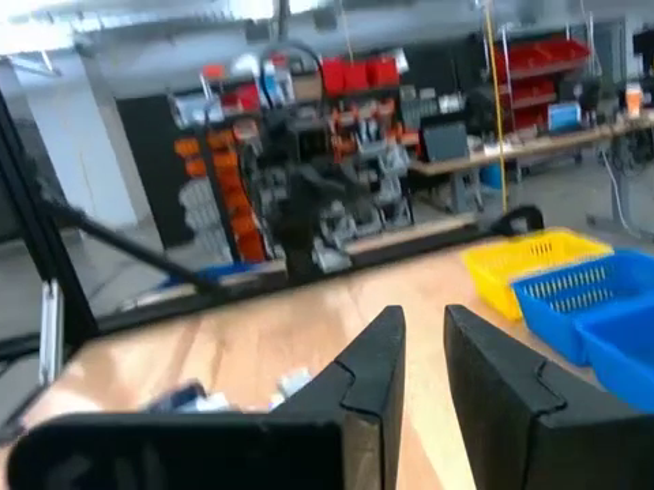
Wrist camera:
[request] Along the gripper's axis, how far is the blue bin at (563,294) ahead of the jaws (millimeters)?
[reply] 351 millimeters.
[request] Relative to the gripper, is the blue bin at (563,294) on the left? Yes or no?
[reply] No.
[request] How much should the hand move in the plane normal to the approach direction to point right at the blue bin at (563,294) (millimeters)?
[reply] Right 194 millimeters and down 168 millimeters.
